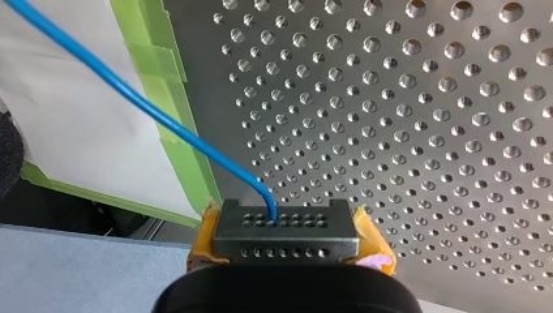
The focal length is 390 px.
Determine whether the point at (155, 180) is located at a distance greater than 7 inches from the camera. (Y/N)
Y.
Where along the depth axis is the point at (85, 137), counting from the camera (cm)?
40.2 centimeters.
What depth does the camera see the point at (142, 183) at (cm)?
41.9 centimeters.
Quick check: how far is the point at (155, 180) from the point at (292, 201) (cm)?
15.5 centimeters.
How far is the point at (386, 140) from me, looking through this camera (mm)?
249 millimeters.
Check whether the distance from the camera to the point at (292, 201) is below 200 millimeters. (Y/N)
N.
